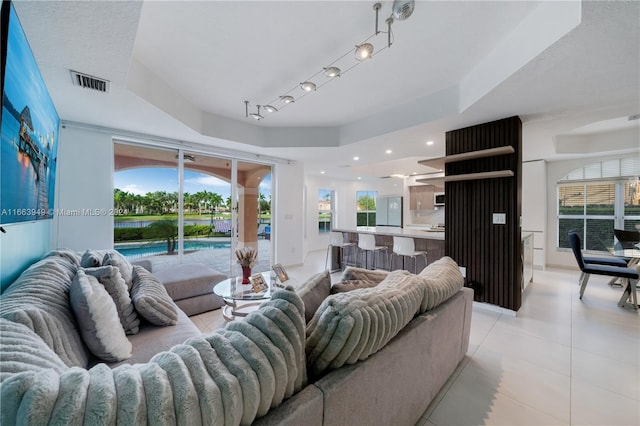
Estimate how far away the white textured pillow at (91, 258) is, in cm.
195.8
